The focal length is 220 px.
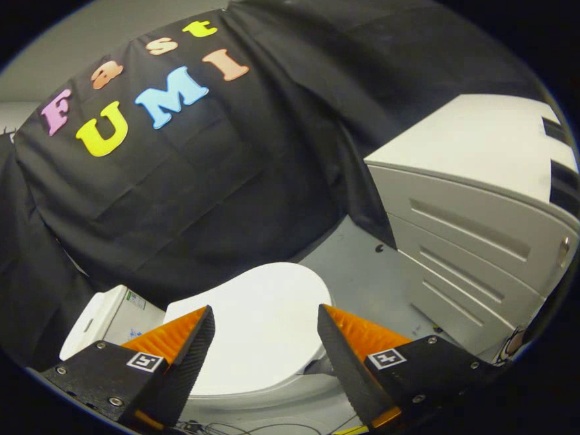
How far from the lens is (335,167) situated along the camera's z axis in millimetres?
1184

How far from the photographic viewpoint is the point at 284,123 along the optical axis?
1055 millimetres

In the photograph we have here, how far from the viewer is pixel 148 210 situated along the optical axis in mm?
928

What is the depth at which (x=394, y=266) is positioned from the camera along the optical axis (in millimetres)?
789

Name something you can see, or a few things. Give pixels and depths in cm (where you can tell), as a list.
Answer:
- grey floor (362, 270): 85.9 cm
- large white appliance (475, 224)
- toilet lid (263, 316)

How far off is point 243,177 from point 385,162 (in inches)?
35.00

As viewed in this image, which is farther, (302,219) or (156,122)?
(302,219)

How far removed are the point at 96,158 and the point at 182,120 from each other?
20.60 inches

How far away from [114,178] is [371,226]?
4.436 ft

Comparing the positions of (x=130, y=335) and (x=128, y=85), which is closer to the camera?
(x=130, y=335)

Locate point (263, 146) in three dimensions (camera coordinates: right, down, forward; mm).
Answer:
(-133, -423, 1067)

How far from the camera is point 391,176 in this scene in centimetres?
28.2

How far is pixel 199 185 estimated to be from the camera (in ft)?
3.278

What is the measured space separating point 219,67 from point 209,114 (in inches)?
13.69

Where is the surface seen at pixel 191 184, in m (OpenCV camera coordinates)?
(-0.482, -0.190, 0.984)

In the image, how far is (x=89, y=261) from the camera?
2.550ft

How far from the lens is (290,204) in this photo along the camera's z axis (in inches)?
47.20
